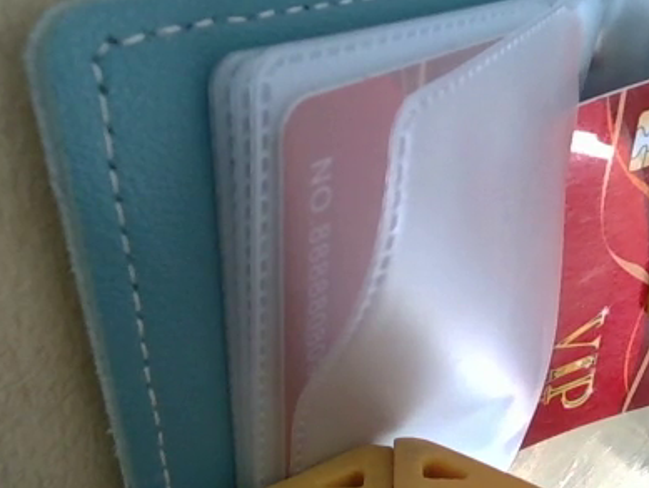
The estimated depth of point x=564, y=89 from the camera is 8.8 cm.
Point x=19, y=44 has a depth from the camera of 5.0 cm.
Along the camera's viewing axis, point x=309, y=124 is 6.2 cm out.
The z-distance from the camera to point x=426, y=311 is 8.6 cm.
